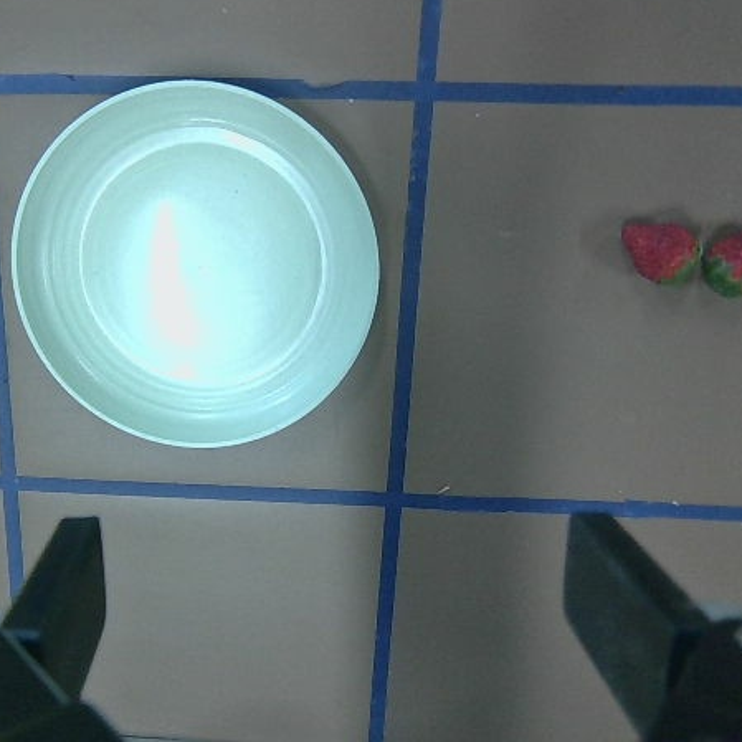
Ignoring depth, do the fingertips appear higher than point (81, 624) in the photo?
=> Yes.
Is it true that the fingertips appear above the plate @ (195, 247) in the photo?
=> No.
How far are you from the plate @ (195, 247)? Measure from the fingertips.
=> Close to 289 millimeters.
